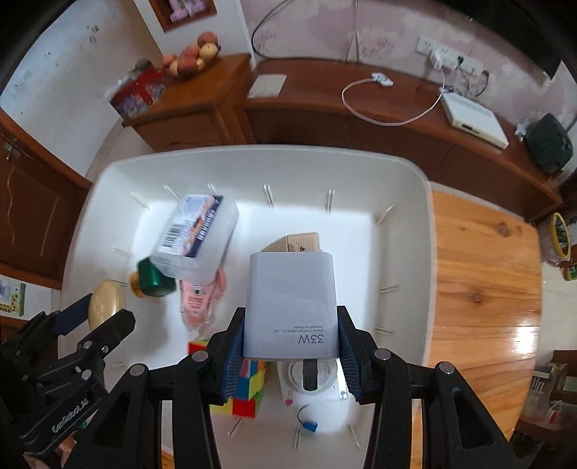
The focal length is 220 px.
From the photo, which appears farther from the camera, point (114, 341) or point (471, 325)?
point (471, 325)

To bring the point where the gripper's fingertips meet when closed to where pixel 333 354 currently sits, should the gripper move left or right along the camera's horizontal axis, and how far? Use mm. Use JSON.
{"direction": "right", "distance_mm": 18}

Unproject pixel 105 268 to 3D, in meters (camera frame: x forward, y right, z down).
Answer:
(0.184, -0.207, 0.015)

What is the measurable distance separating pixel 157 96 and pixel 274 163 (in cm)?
83.4

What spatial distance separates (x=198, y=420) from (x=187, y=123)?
33.98 inches

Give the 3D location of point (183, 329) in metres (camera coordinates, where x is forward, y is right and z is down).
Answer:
(0.200, -0.111, 0.076)

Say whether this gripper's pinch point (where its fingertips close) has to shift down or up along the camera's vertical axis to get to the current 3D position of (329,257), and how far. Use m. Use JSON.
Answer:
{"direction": "up", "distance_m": 0.035}

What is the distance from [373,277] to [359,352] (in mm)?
127

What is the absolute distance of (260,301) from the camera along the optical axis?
0.346 ft

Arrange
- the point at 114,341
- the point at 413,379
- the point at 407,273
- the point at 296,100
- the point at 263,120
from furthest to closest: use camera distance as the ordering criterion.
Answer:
the point at 263,120, the point at 296,100, the point at 407,273, the point at 114,341, the point at 413,379

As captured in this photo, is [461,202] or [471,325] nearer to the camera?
[471,325]

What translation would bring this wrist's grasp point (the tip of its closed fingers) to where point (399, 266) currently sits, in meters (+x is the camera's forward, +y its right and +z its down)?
(0.033, 0.083, -0.028)

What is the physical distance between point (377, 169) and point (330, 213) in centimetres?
7.5

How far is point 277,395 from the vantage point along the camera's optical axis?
0.577ft

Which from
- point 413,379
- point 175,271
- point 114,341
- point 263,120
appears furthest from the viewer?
point 263,120

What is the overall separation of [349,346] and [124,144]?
1.966m

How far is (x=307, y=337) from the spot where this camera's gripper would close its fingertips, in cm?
3.2

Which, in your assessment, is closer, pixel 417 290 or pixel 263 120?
pixel 417 290

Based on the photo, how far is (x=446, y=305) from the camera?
184 millimetres

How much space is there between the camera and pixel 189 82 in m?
0.588

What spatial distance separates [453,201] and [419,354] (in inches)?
7.75

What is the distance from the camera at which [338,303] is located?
19.4cm

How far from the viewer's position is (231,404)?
0.425ft

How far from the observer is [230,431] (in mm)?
151

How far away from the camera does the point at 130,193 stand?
0.205 meters

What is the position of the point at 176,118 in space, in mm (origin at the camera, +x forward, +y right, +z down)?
(607, -409, -487)

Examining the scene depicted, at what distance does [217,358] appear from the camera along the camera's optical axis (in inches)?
3.04
